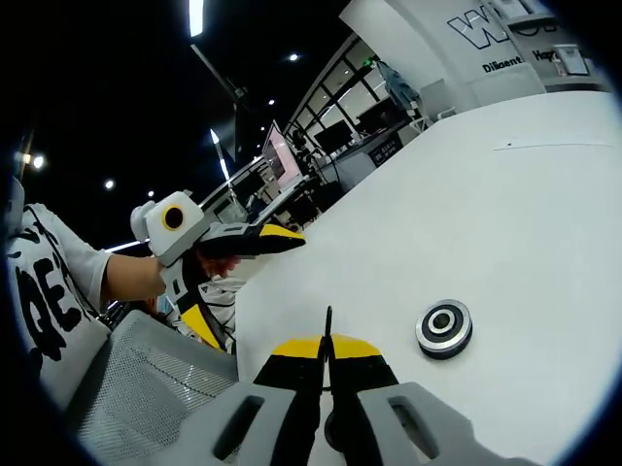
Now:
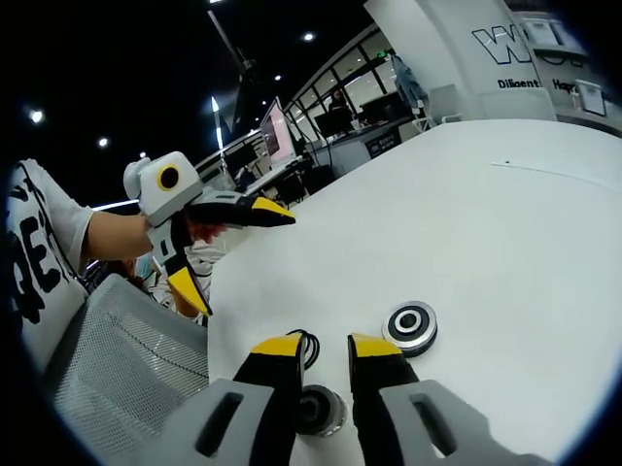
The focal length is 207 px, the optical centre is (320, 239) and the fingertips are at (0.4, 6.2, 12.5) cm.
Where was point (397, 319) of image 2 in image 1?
[431, 321]
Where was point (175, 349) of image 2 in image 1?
[207, 379]
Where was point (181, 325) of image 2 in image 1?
[209, 355]
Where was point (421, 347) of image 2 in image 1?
[458, 346]
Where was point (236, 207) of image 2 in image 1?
[245, 237]
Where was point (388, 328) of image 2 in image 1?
[422, 331]
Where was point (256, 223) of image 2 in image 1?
[267, 251]
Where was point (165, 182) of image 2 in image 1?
[170, 222]
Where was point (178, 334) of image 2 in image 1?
[207, 364]
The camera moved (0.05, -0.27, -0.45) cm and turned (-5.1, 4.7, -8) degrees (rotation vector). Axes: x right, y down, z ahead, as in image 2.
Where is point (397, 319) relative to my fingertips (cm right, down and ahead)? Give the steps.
In image 1: (431, 321)
Lens distortion: too large to triangulate
Estimated depth ≈ 13.6 cm
Right of the camera ≈ 5.7 cm
Down from the camera ≈ 5.9 cm
Offset = (right, down, depth) - fingertips = (5.7, 5.9, 13.6) - (0.4, 6.2, 12.5) = (5.3, -0.3, 1.1) cm
Between the fingers? no
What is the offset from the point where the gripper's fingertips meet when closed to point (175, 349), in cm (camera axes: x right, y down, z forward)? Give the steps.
In image 1: (207, 379)
Lens distortion: too large to triangulate
Estimated depth ≈ 22.3 cm
Right of the camera ≈ -22.0 cm
Down from the camera ≈ 16.7 cm
Offset = (right, down, depth) - fingertips = (-22.0, 16.7, 22.3) - (0.4, 6.2, 12.5) = (-22.4, 10.5, 9.8) cm
Between the fingers? no
